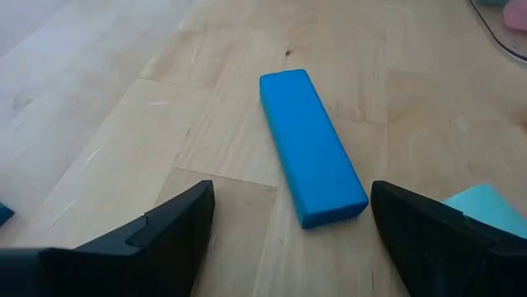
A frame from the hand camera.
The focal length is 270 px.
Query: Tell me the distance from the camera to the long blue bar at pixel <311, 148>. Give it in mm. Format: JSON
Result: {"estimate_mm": 108}
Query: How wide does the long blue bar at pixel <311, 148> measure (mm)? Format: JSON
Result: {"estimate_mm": 26}
